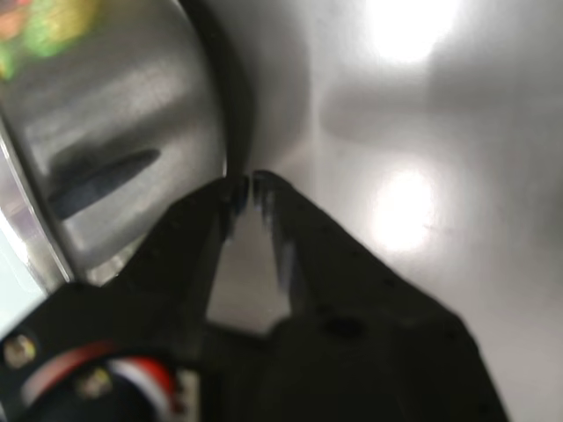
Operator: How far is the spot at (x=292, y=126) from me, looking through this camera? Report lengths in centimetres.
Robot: about 15.3 cm
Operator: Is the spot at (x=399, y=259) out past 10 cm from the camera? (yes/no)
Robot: yes
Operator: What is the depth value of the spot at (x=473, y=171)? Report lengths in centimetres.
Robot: about 11.6 cm
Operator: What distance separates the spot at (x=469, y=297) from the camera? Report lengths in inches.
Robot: about 5.6 in
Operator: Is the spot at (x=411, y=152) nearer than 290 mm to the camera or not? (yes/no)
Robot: yes
